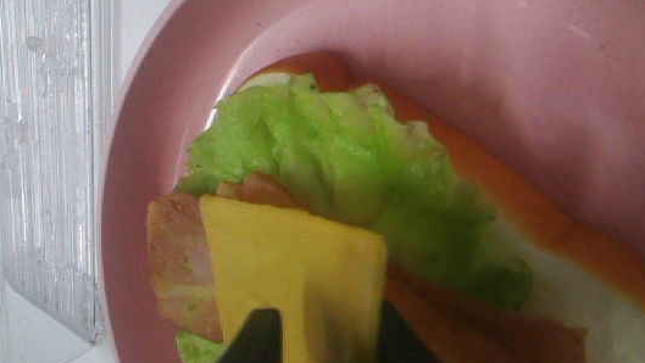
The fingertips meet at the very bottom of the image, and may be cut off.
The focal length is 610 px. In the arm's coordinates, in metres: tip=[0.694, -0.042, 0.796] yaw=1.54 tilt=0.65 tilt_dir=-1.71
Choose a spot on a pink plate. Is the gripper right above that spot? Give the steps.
Pink plate: pixel (520, 29)
Where the gripper would land: (315, 345)
Error right in the image ≈ 0.016 m
Error up in the image ≈ 0.060 m
Image right, in the arm's axes = (cos(yaw), sin(yaw)) = (cos(1.54), sin(1.54)) = (0.031, 1.000)
Image up, in the arm's axes = (-sin(yaw), cos(yaw)) = (-1.000, 0.031)
Move = error right × image right + error up × image up = 0.016 × (0.031, 1.000) + 0.060 × (-1.000, 0.031) = (-0.060, 0.018) m
New position = tip + move = (0.694, -0.042) + (-0.060, 0.018) = (0.634, -0.024) m
Distance to move = √((-0.060)² + 0.018²) = 0.063 m
Lined up (within 0.02 m)? 0.063 ≥ 0.02, so no
